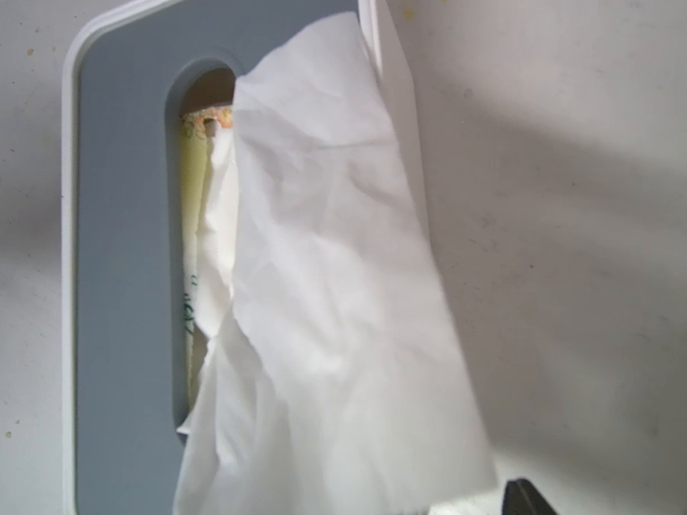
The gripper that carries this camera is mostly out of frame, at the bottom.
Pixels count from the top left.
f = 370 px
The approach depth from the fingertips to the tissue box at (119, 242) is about 58mm.
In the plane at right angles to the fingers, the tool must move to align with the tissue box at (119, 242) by 96mm to the left and 42mm up.
